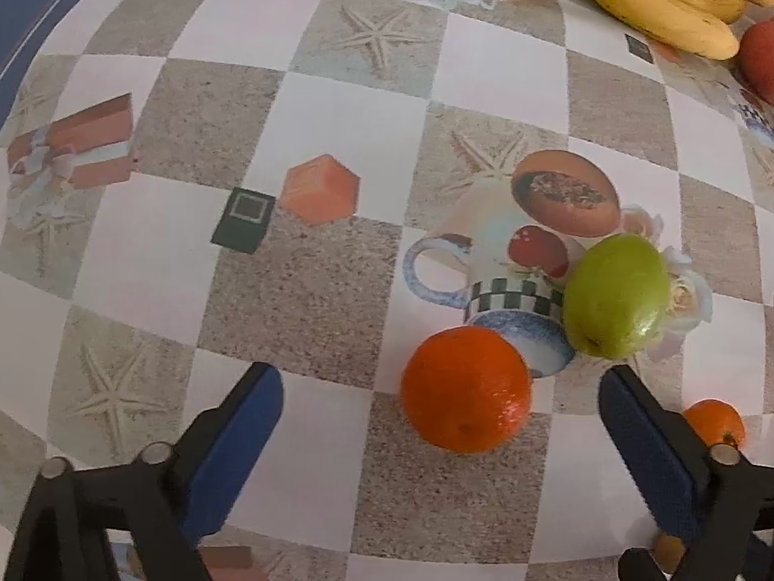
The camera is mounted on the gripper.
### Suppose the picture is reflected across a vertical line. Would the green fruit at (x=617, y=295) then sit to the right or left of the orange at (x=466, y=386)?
left

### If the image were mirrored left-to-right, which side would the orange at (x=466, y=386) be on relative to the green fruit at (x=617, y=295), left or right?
right

